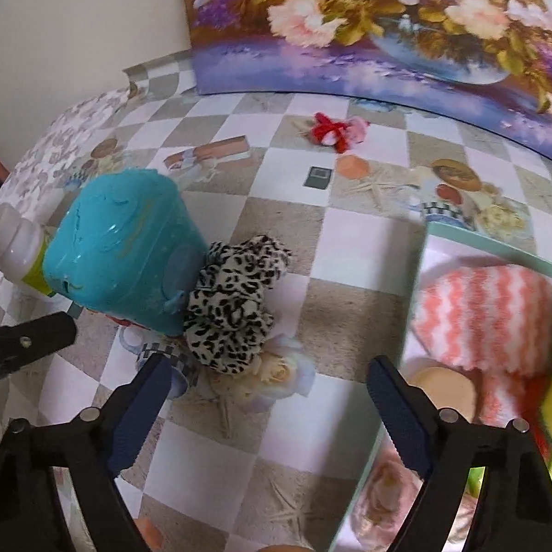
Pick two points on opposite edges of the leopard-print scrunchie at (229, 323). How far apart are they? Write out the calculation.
Physical span ≈ 8.5 cm
Opposite edges: (214, 370), (249, 239)
Span in the image = sqrt((249 - 214)^2 + (370 - 239)^2) = 136 px
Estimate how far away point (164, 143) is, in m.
0.291
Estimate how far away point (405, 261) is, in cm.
18.3
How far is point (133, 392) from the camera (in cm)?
8.0
